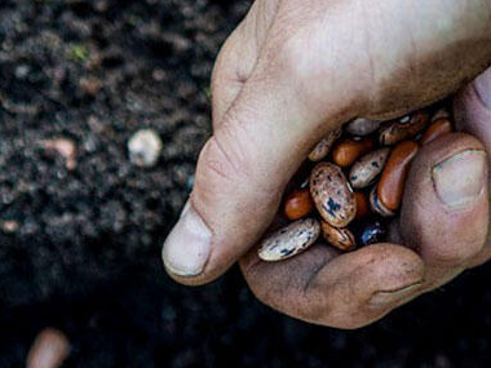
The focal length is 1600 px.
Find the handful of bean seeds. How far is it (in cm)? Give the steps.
Pixel: (353, 184)
Edge pixels: (264, 260), (443, 107)
Apparent size = √((443 − 264)² + (260 − 107)²) = 235 px
Physical size ≈ 6.0 cm
Depth = focal length × physical size / apparent size = 1600 × 6.0 / 235 = 40.9 cm
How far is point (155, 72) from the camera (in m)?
0.462
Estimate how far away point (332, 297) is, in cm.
40.0
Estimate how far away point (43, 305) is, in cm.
46.8
